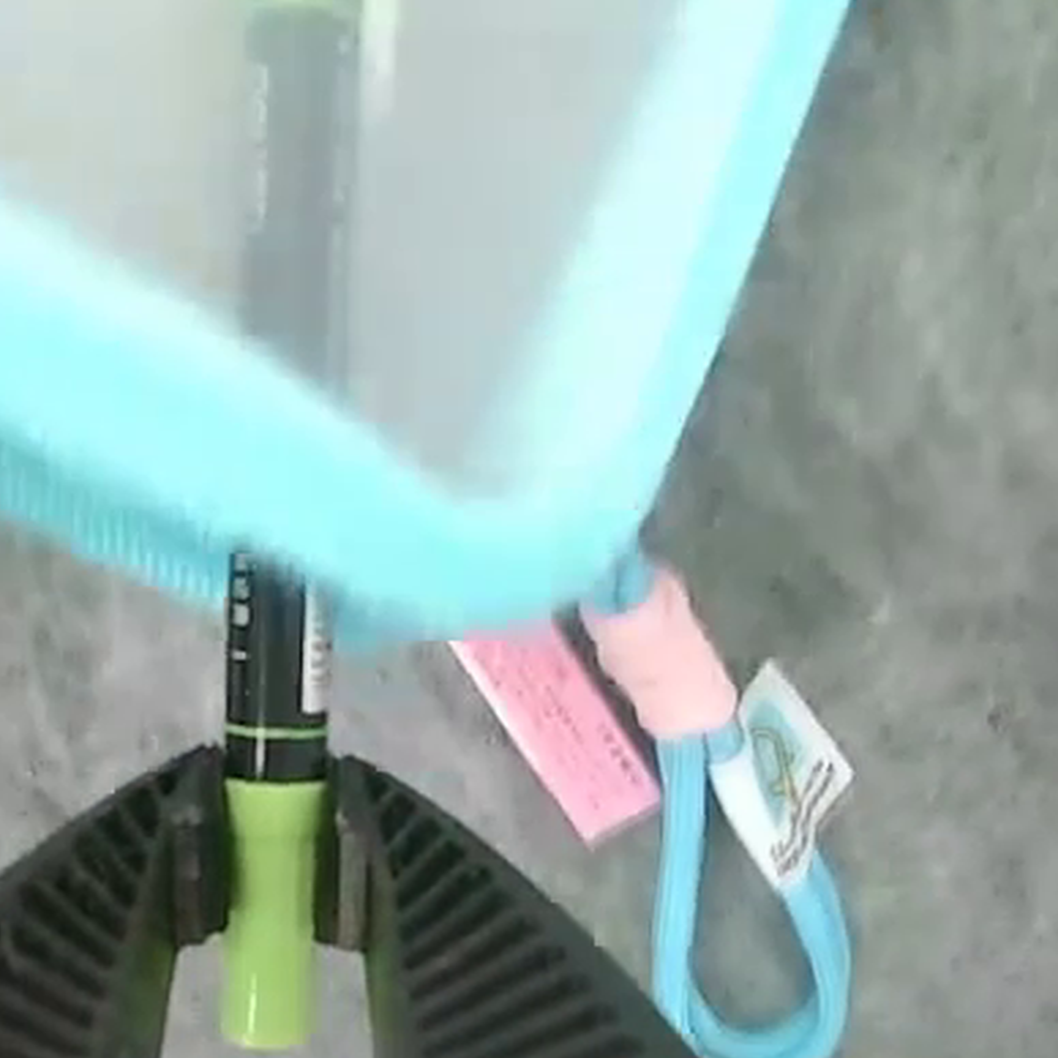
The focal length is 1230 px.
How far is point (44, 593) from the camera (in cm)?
21.0
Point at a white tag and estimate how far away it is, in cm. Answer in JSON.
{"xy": [789, 775], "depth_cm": 21.8}
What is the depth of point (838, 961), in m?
0.227
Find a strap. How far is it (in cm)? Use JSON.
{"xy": [650, 639], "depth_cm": 19.7}
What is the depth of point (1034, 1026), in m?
0.235
